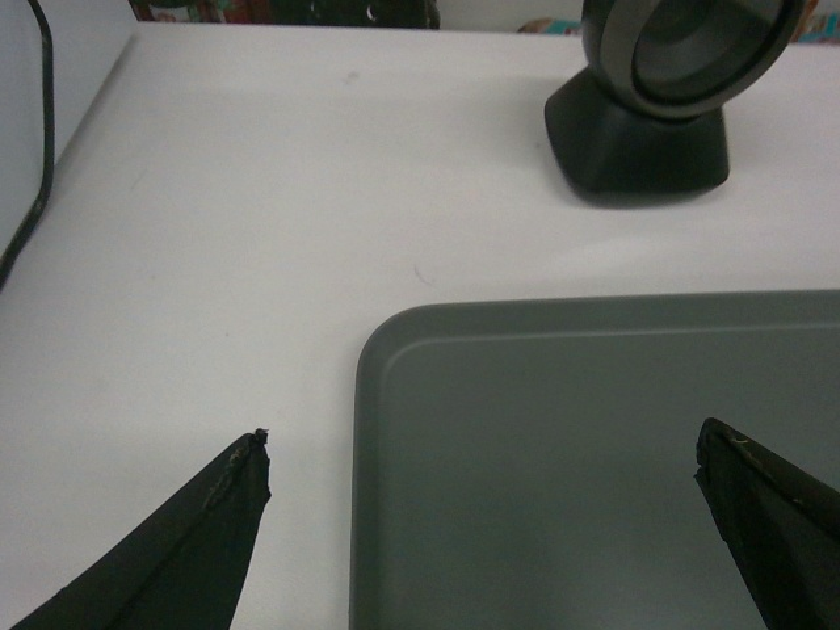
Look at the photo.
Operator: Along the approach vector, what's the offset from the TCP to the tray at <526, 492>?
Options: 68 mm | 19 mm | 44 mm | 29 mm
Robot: 68 mm
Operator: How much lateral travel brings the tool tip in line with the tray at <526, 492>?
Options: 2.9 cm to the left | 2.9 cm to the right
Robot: 2.9 cm to the right
